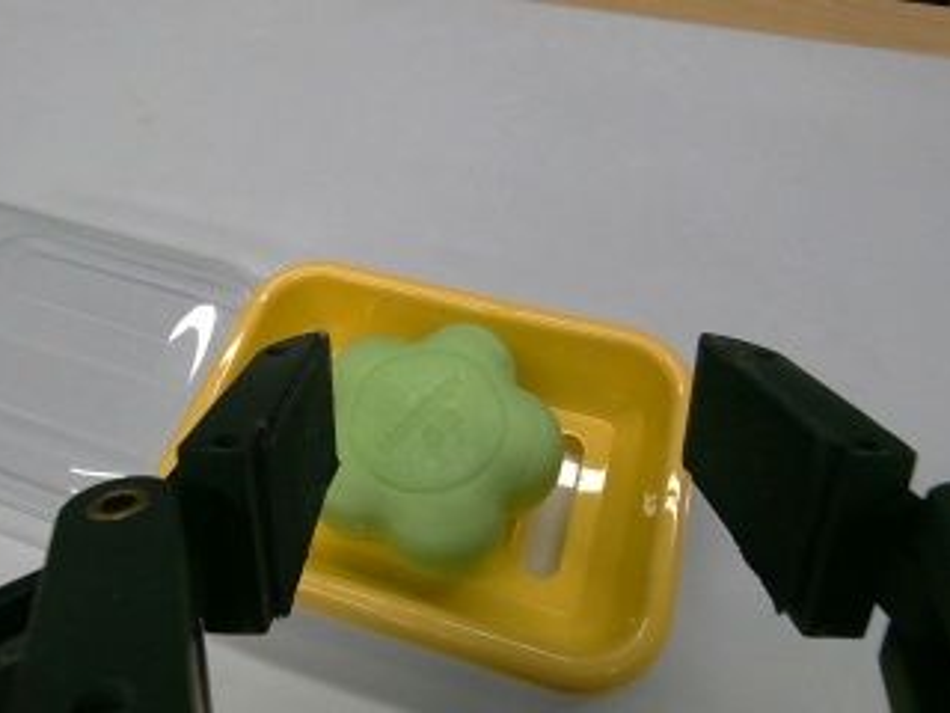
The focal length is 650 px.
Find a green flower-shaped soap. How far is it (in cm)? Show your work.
Position in the image: (449, 438)
Edges: (437, 571), (453, 325)
Apparent size = √((453 − 437)² + (571 − 325)²) = 247 px
Real size ≈ 6.2 cm
Depth = focal length × real size ÷ apparent size = 650 × 6.2 ÷ 247 = 16.3 cm
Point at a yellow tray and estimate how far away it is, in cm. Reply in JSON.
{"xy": [595, 628], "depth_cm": 16.1}
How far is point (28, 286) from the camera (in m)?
0.24
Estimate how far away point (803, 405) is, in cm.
7.7
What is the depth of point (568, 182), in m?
0.26
